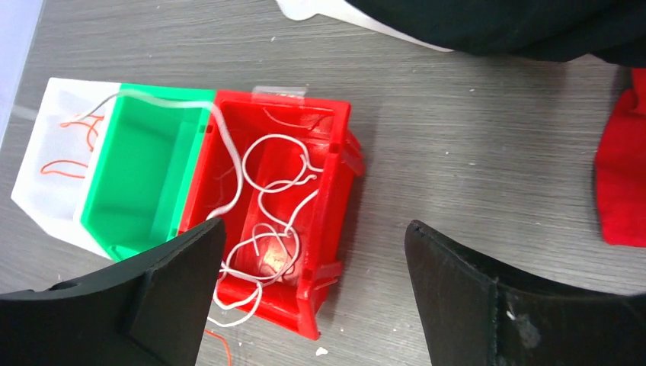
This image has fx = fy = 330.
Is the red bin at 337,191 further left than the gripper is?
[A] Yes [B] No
B
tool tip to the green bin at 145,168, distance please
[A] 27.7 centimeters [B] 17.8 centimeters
A
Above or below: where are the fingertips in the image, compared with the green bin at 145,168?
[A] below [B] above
A
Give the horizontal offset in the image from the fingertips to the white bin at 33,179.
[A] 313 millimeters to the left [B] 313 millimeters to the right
A
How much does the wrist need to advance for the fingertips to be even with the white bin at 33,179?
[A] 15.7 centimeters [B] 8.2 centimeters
A
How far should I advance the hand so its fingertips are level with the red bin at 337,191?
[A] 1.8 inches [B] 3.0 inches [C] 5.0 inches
B
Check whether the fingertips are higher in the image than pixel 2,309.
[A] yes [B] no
A
